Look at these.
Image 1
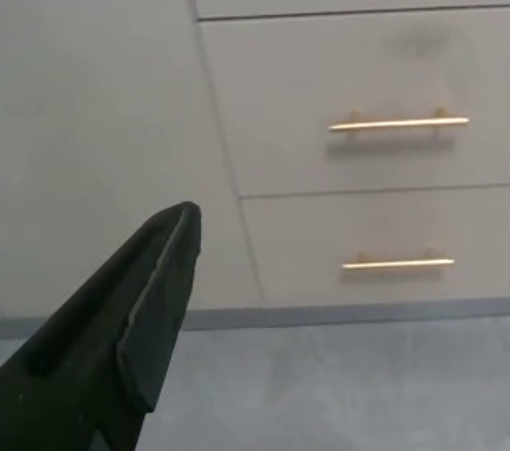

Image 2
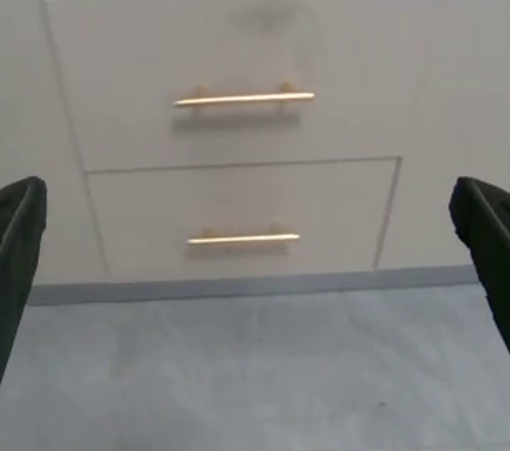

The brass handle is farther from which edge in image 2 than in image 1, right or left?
right

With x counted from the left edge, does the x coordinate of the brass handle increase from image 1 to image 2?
no

